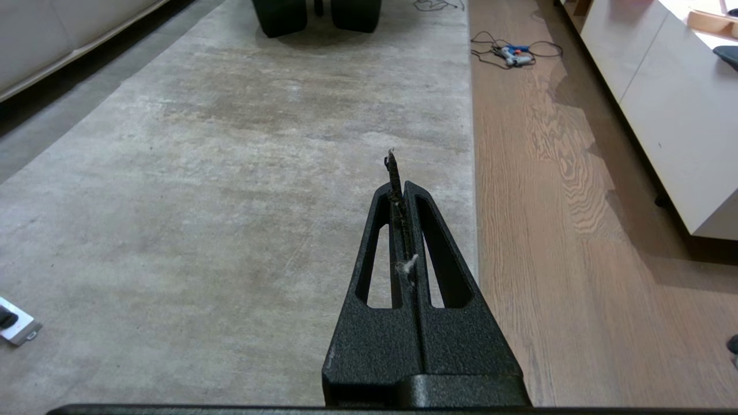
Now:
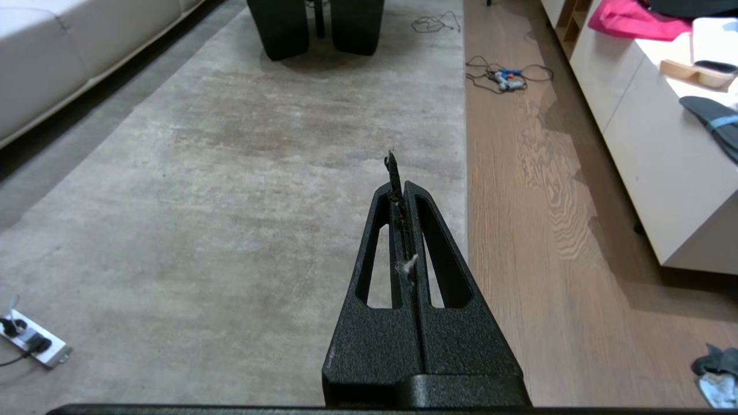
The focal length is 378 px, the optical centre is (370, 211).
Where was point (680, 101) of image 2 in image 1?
[714, 51]
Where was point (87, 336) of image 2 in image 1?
[59, 312]
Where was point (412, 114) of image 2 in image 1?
[415, 88]
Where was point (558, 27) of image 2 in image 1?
[568, 3]
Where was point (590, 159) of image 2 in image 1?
[605, 132]
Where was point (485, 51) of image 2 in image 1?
[490, 28]
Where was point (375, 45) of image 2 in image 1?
[375, 23]
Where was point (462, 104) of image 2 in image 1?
[467, 78]
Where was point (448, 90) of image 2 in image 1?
[452, 66]
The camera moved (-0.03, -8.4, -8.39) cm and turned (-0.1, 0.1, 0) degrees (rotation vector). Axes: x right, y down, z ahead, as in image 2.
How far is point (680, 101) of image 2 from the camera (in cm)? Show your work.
Match in image 1: (714, 51)
Lens distortion: small
With the camera's turn undone = (714, 51) rotated by (0.1, -0.1, 0) degrees = (713, 50)
Shift in y = 50 − 101 = -51 px
Pixels from centre = 50 − 211 = -161 px
Depth = (focal length × move down − pixels from centre × move ahead) / shift = (378 × (-8.4) − (-161) × (-8.39)) / (-51) = (-3175.2 − 1350.79) / (-51) = -4525.99 / (-51) = 88.7 cm
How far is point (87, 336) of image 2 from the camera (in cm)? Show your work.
Match in image 1: (59, 312)
Lens distortion: small
With the camera's turn undone = (59, 312) rotated by (0.1, -0.1, 0) degrees = (58, 311)
Shift in x = 58 − 87 = -29 px
Pixels from centre = 58 − 370 = -312 px
Depth = (focal length × move right − pixels from centre × move ahead) / shift = (378 × (-0.03) − (-312) × (-8.39)) / (-29) = (-11.34 − 2617.68) / (-29) = -2629.02 / (-29) = 90.7 cm
